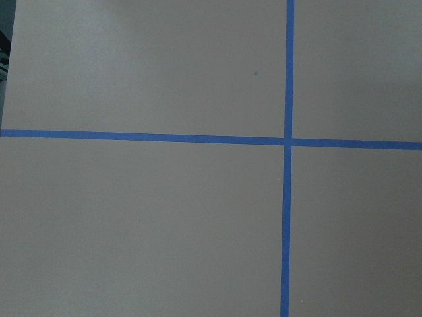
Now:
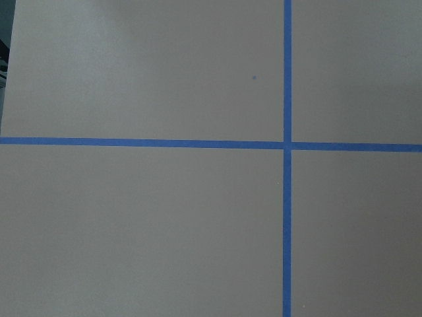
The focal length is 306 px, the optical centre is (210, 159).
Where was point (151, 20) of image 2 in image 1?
[153, 15]
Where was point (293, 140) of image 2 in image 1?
[293, 136]
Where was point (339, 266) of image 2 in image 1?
[337, 262]
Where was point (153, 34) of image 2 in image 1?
[155, 29]
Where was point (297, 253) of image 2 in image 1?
[295, 249]
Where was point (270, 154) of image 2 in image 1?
[270, 150]
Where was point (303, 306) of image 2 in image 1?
[301, 301]
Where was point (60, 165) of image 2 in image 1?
[61, 158]
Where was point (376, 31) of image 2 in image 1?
[378, 28]
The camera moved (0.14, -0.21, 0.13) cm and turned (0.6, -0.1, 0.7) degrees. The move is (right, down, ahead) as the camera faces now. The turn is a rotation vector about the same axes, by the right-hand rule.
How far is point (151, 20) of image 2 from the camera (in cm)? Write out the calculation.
In image 1: (153, 15)
Lens distortion: small
With the camera's turn undone = (153, 15) rotated by (-0.6, 0.1, -0.7) degrees = (152, 20)
Disparity in x = 152 - 151 = 1 px, too small to triangulate
Estimated depth ≈ 43.0 cm
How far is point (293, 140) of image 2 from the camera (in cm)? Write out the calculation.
In image 1: (293, 136)
Lens distortion: small
With the camera's turn undone = (293, 136) rotated by (-0.6, 0.1, -0.7) degrees = (293, 138)
Disparity in y = 138 - 140 = -2 px, too small to triangulate
Estimated depth ≈ 39.5 cm
